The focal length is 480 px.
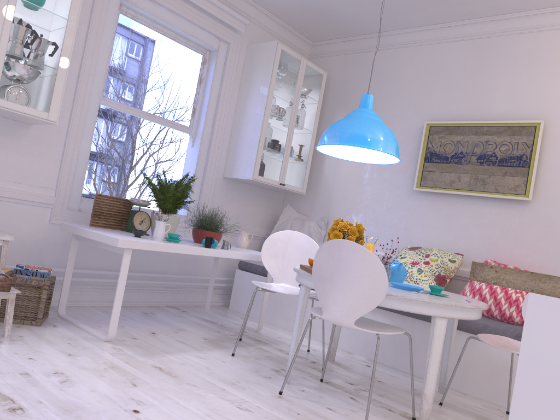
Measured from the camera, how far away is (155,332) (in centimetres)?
327

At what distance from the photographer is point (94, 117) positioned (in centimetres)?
368

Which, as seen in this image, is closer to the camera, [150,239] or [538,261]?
[150,239]

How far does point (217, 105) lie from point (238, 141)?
1.28 ft

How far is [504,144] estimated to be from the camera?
390cm

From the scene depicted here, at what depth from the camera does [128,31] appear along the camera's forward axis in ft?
12.9

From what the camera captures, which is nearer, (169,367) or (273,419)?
(273,419)

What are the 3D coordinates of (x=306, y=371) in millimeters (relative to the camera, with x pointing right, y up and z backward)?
(164, -1000, -3001)

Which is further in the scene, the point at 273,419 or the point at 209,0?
the point at 209,0

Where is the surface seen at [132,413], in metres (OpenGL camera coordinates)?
(-0.59, -0.82, -1.95)

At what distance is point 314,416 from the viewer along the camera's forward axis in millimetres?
2273

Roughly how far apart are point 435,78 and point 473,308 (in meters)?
2.64

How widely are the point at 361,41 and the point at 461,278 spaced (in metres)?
2.58

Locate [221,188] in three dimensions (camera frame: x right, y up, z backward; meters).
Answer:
(-0.57, 0.21, -4.68)

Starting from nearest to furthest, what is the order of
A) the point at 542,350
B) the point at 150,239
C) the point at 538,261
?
1. the point at 542,350
2. the point at 150,239
3. the point at 538,261

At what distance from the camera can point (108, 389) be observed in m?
2.16

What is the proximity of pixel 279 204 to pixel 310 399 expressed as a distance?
9.95 ft

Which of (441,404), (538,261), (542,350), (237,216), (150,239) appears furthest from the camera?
(237,216)

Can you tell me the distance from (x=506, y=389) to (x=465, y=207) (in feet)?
5.16

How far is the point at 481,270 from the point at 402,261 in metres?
2.89

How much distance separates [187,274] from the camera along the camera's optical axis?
4478mm

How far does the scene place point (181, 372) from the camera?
8.39 feet

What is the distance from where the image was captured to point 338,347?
12.5ft
